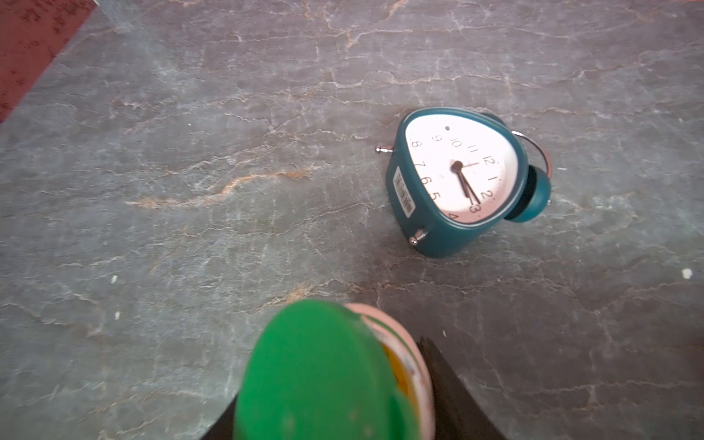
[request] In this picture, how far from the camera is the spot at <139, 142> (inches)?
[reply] 10.1in
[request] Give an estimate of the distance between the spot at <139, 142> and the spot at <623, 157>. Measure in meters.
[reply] 0.445m
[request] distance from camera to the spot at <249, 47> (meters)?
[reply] 0.292m
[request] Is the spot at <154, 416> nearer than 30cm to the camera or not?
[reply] yes
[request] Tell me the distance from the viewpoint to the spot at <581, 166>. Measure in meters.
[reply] 0.203m
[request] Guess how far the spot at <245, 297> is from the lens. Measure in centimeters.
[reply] 19.0cm
